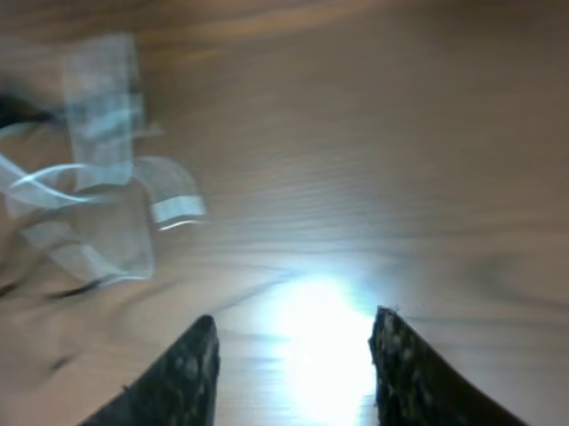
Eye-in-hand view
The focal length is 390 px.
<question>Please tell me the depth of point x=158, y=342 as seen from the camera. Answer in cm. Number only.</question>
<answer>36.2</answer>
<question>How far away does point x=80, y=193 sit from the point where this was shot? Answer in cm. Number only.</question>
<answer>35.3</answer>
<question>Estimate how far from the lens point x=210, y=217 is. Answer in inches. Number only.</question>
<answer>12.8</answer>
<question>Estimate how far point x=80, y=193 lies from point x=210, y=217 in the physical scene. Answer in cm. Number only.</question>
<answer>13.0</answer>
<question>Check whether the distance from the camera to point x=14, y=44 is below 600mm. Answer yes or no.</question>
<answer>Yes</answer>
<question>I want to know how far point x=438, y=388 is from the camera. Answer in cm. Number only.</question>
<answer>6.0</answer>
